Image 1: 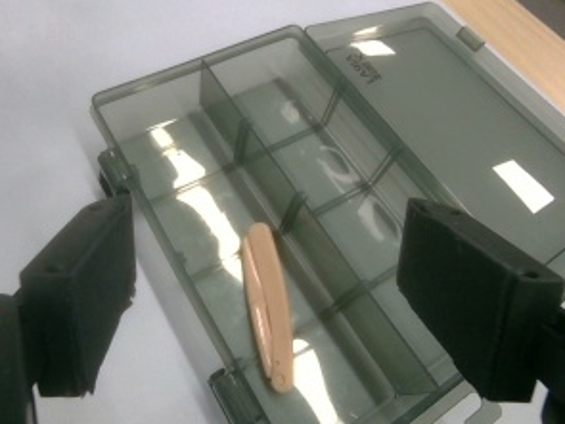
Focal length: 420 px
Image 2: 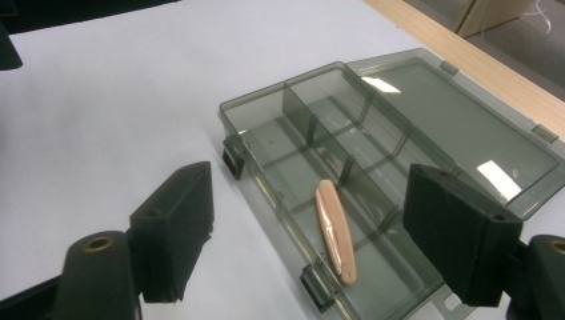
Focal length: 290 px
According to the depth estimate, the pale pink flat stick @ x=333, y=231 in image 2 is 21 centimetres from the camera.
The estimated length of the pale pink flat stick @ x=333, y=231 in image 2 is 8 centimetres.
